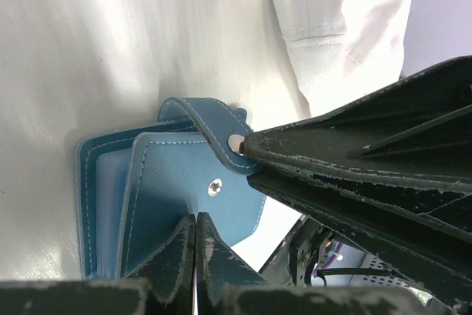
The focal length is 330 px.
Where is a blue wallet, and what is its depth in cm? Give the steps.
Location: (162, 172)
Opposite edges: (77, 208), (245, 158)
Apparent span = √((245 - 77)² + (208 - 158)²) = 175 px
Physical span ≈ 6.3 cm
Distance from the camera = focal length · physical span / apparent span = 330 · 6.3 / 175 = 11.9 cm
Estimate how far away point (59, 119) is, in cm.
10.9
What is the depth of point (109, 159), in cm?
11.5
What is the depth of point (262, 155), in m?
0.113
